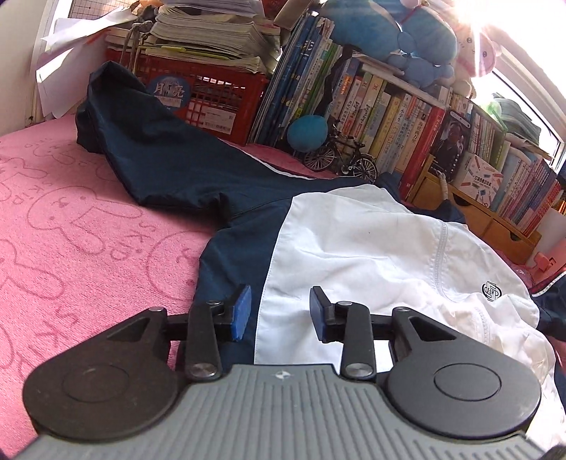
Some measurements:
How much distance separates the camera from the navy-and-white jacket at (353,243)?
around 10.0 in
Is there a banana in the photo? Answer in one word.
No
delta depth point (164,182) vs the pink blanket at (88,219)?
around 2.5 in
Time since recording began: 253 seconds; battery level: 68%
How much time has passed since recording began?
253 seconds
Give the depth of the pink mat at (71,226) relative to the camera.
around 6.1 in
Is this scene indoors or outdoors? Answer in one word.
Indoors
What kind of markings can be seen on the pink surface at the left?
It has a pattern of rounded, curving outlines in a similar pink shade.
